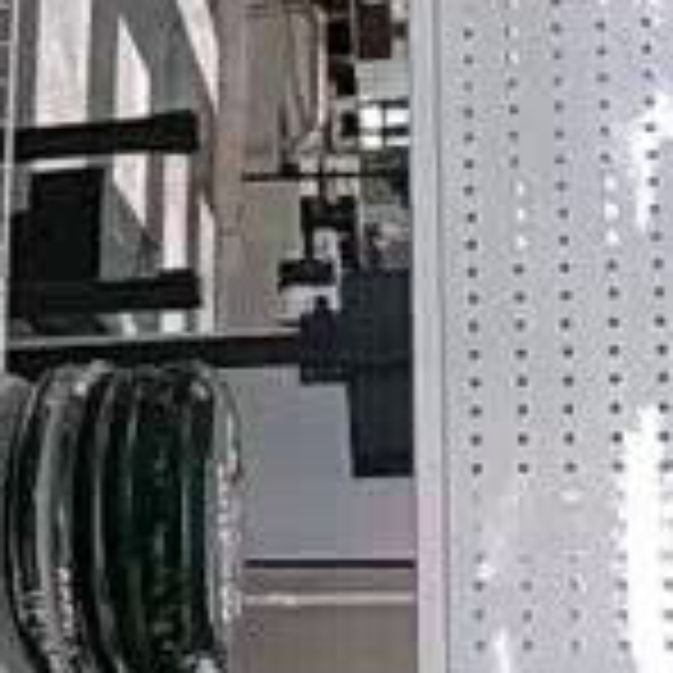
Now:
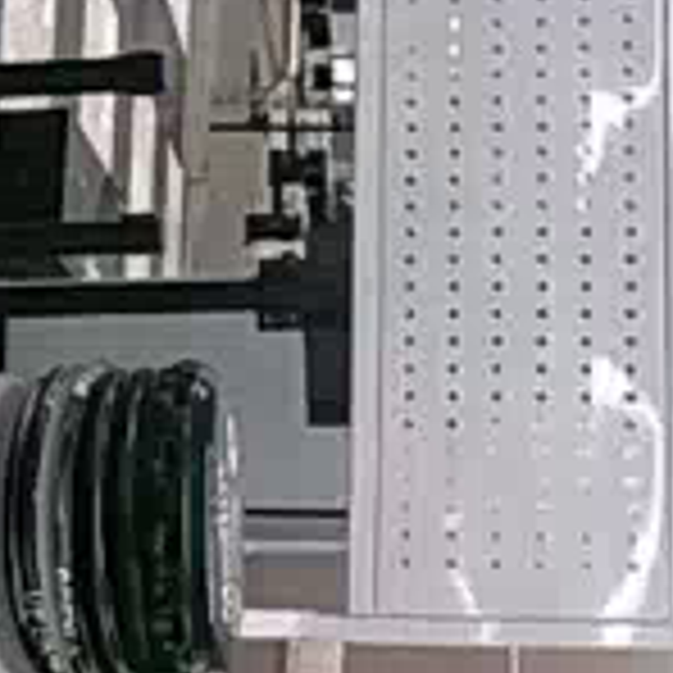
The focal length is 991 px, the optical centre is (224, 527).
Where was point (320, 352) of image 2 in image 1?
[364, 405]
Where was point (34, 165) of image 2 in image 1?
[70, 221]
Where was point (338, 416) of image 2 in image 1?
[387, 467]
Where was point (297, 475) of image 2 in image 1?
[348, 530]
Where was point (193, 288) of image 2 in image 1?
[233, 343]
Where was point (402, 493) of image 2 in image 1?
[474, 568]
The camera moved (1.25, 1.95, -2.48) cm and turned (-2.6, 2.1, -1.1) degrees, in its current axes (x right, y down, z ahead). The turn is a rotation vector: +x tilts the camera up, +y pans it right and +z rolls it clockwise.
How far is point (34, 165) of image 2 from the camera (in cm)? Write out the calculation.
In image 1: (70, 221)
Lens distortion: small
With the camera's turn undone = (70, 221) rotated by (2.6, -2.1, 1.1) degrees = (36, 166)
Shift in x = 36 - 34 = 2 px, too small to triangulate
Estimated depth ≈ 226.7 cm
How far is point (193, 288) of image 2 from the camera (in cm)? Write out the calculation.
In image 1: (233, 343)
Lens distortion: small
With the camera's turn undone = (233, 343) rotated by (2.6, -2.1, 1.1) degrees = (201, 296)
Shift in x = 201 - 193 = 8 px, too small to triangulate
Estimated depth ≈ 151.3 cm
